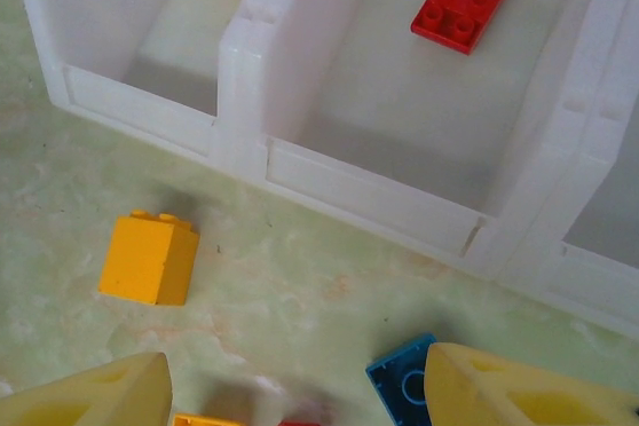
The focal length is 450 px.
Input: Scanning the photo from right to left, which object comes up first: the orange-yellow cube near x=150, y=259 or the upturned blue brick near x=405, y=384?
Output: the upturned blue brick
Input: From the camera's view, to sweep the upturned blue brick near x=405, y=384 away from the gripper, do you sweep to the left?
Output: no
